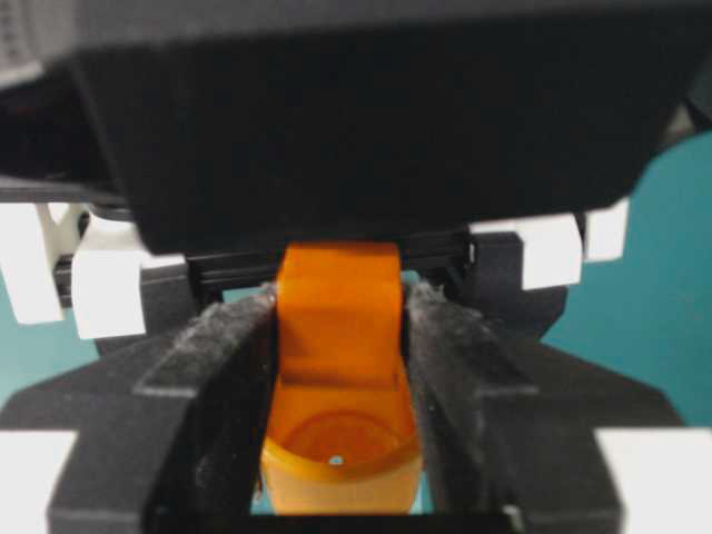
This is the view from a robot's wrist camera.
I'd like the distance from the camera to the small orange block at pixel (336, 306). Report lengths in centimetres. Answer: 14.2 cm
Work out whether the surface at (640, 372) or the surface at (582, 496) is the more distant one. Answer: the surface at (640, 372)
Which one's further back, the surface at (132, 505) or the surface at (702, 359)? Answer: the surface at (702, 359)
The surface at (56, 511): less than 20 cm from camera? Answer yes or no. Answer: yes
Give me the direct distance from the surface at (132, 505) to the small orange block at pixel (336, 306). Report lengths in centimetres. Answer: 7.1 cm
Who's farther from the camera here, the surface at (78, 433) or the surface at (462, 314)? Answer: the surface at (462, 314)
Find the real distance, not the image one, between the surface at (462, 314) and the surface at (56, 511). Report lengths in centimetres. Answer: 7.7 cm
